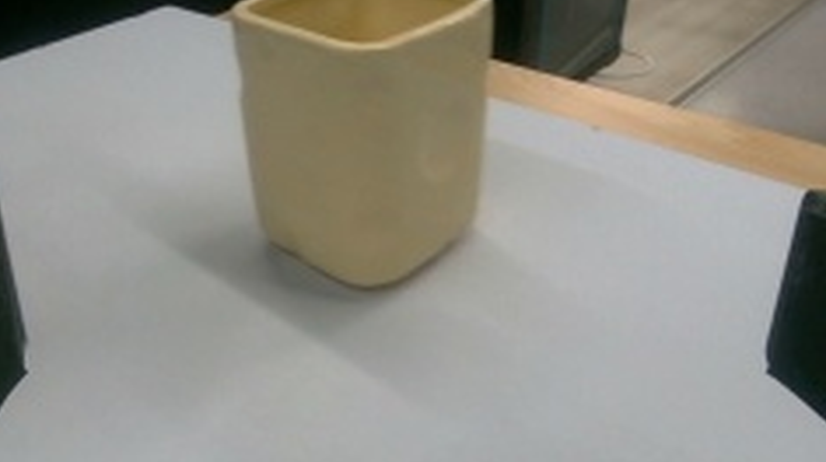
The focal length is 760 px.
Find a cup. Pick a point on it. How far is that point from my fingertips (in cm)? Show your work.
Where the fingertips would meet: pixel (398, 282), depth ≈ 11.2 cm
Cup: pixel (386, 68), depth ≈ 26.5 cm
Ahead = object depth - fingertip depth = 26.5 - 11.2 = 15.3 cm
Right of the fingertips ≈ 0.8 cm
Down from the fingertips ≈ -6.5 cm
Straight-line distance = sqrt(ahead^2 + right^2 + down^2) = sqrt(15.3^2 + 0.8^2 + (-6.5)^2) = 16.6 cm
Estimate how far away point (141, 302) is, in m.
0.328
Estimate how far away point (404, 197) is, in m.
0.300
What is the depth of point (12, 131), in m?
0.471
